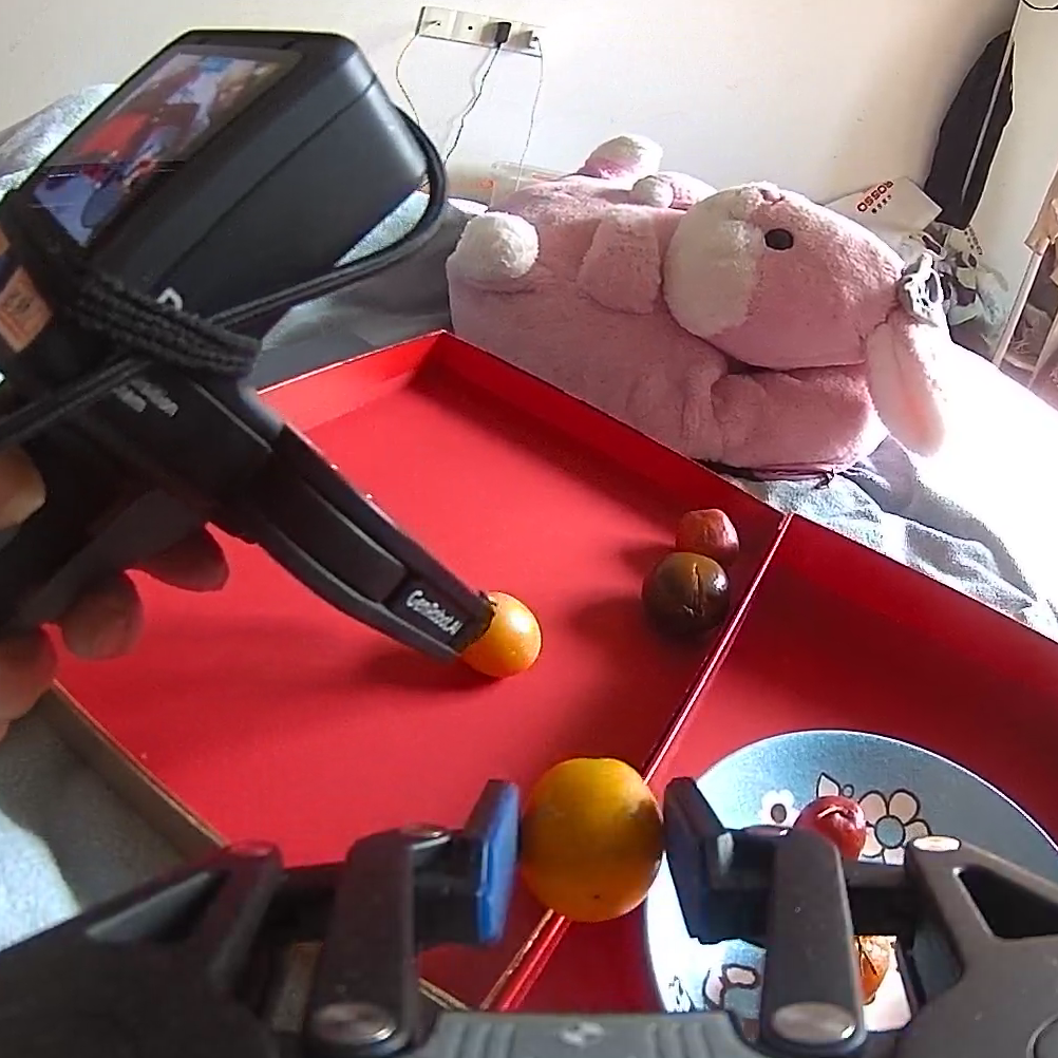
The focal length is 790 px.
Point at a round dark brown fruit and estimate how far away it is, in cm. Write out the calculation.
Pixel: (687, 592)
Edges: (642, 595), (730, 595)
Size in the image = 730 - 642 = 88 px
Physical size ≈ 3.9 cm
Depth = focal length * physical size / size in the image = 790 * 3.9 / 88 = 35.0 cm
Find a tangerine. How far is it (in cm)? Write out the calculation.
Pixel: (593, 816)
Edges: (587, 921), (595, 758)
Size in the image = sqrt((595 - 587)^2 + (921 - 758)^2) = 163 px
Physical size ≈ 3.0 cm
Depth = focal length * physical size / size in the image = 790 * 3.0 / 163 = 14.5 cm
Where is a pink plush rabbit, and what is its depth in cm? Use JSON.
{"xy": [745, 325], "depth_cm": 50.4}
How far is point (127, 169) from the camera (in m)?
0.10
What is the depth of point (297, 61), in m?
0.10
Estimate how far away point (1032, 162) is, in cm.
176.8
